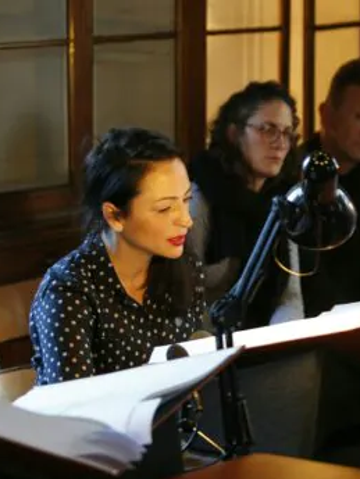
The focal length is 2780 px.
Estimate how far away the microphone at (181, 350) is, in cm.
342.0
